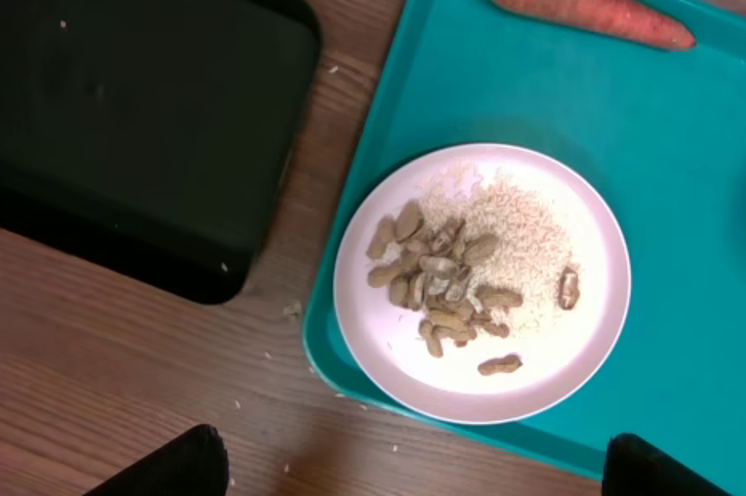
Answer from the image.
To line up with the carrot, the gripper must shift right.
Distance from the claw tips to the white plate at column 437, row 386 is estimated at 0.273 m.
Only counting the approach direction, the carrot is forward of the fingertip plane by 0.243 m.
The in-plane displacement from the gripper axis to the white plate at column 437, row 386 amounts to 0.015 m right and 0.161 m down.
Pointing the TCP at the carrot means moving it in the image up.
